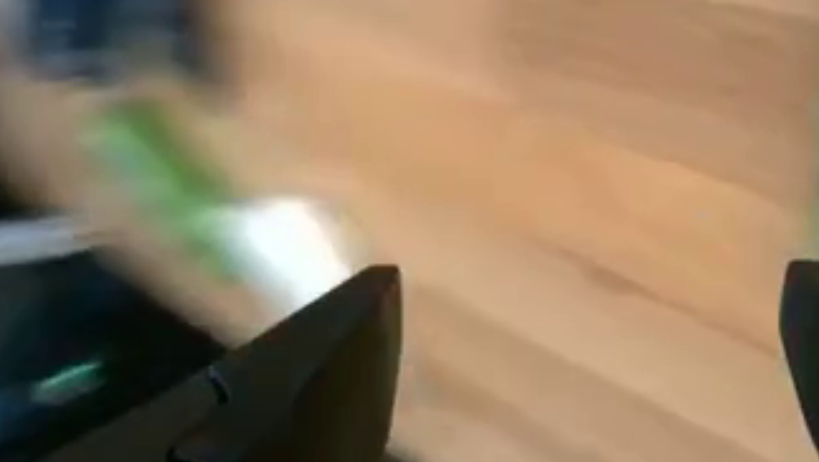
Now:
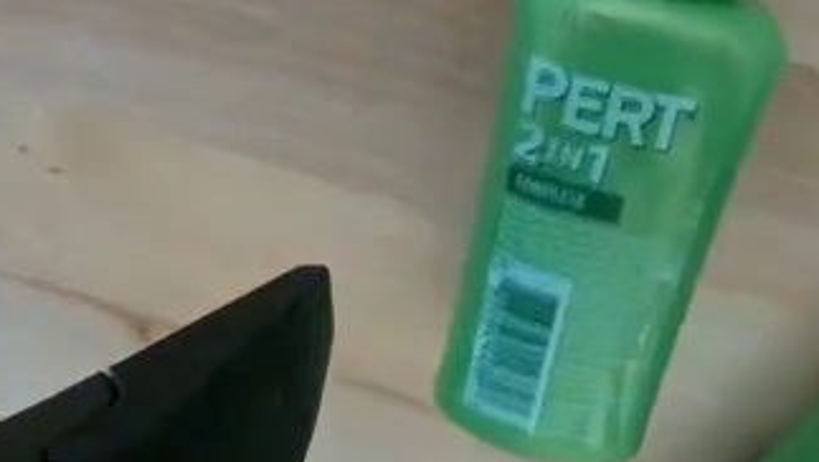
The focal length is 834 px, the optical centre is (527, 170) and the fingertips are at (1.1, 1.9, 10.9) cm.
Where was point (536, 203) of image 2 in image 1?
out of view
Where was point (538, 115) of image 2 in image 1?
out of view
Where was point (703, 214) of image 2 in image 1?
out of view
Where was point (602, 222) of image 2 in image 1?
out of view
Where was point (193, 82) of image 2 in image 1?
[629, 109]
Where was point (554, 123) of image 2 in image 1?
out of view
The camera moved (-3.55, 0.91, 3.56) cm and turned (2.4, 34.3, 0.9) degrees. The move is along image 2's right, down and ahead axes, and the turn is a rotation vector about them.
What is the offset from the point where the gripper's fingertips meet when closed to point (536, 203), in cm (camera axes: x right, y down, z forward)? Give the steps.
Match in image 1: out of view, so can't triangulate
Depth ≈ 11.4 cm
Right of the camera = (x − centre x) × depth / focal length = (536 − 527) × 11.4 / 834 = 0.1 cm
Down from the camera = (y − centre y) × depth / focal length = (203 − 170) × 11.4 / 834 = 0.5 cm
From the fingertips = (right, down, depth) − fingertips = (0.1, 0.5, 11.4) − (1.1, 1.9, 10.9) = (-1.0, -1.4, 0.5) cm
Between the fingers? maybe
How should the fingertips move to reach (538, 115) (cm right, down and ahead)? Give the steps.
Match in image 1: out of view, so can't triangulate
Depth ≈ 10.9 cm
Right of the camera = (x − centre x) × depth / focal length = (538 − 527) × 10.9 / 834 = 0.1 cm
Down from the camera = (y − centre y) × depth / focal length = (115 − 170) × 10.9 / 834 = -0.7 cm
From the fingertips = (right, down, depth) − fingertips = (0.1, -0.7, 10.9) − (1.1, 1.9, 10.9) = (-1.0, -2.6, 0.0) cm
Between the fingers? no
